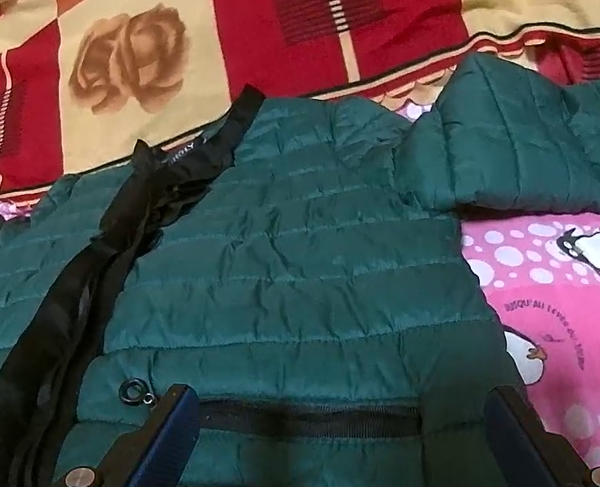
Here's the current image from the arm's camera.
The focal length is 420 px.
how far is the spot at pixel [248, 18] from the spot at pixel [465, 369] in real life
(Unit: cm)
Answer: 44.7
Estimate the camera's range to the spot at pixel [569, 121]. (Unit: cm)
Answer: 29.2
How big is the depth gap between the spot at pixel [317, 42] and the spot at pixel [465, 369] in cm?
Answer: 28.3
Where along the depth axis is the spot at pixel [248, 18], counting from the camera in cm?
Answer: 44.3
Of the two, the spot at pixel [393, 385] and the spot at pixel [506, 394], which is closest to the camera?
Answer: spot at pixel [506, 394]
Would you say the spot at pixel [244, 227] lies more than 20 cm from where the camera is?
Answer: yep
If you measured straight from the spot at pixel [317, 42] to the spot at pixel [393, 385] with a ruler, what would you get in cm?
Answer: 39.4
